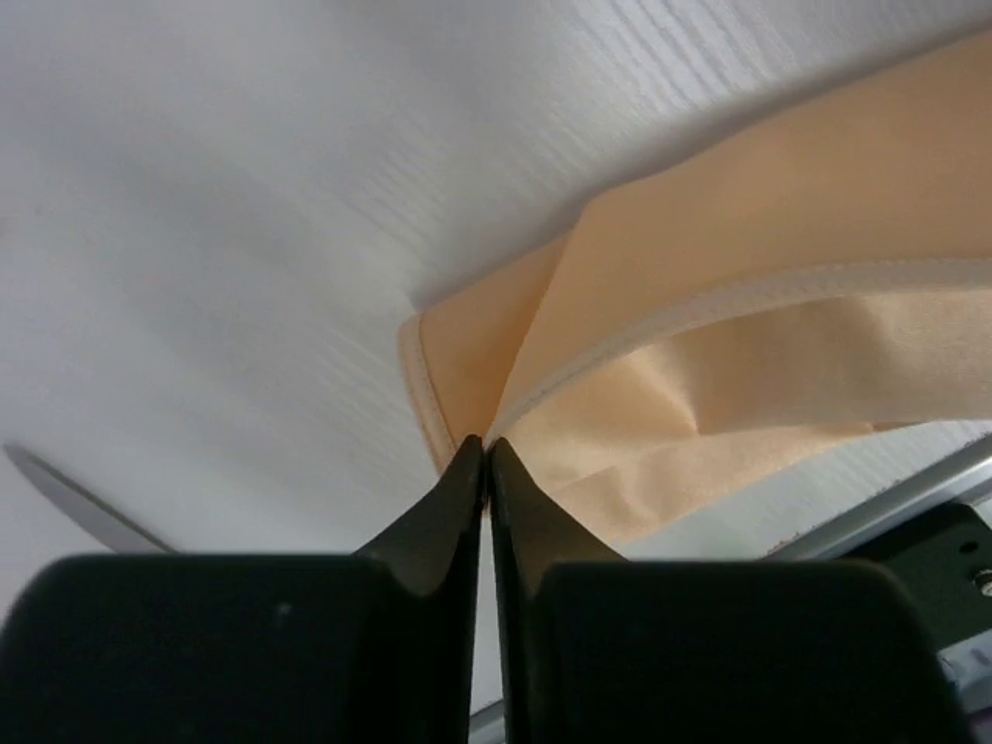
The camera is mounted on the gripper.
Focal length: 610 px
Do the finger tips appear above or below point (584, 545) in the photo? Above
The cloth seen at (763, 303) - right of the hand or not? Yes
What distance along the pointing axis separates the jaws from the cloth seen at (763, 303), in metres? Roughly 0.009 m
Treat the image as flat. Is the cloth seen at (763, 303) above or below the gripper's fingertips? Above
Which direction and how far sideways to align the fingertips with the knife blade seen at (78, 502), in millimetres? Left by 158 mm
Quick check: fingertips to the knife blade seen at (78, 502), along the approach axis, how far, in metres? Roughly 0.030 m
